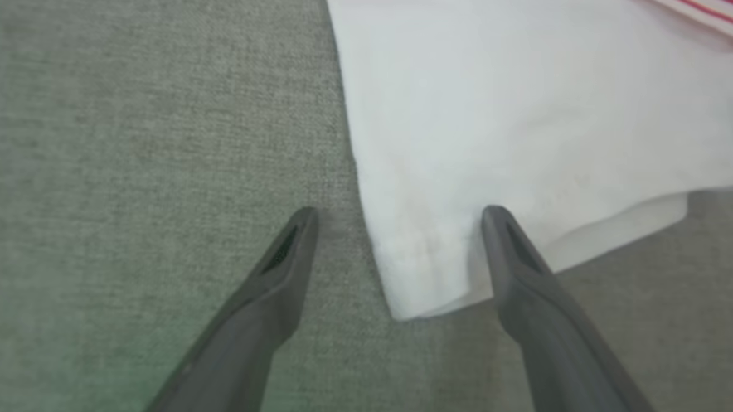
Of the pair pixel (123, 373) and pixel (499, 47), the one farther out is pixel (499, 47).
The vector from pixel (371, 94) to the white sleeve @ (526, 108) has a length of 0.05 m.
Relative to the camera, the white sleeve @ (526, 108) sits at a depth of 0.13 m.
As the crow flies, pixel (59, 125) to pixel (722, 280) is 0.22 m.
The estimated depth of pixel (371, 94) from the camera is 0.12 m.
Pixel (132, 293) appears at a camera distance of 0.11 m.
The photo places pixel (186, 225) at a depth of 0.12 m.
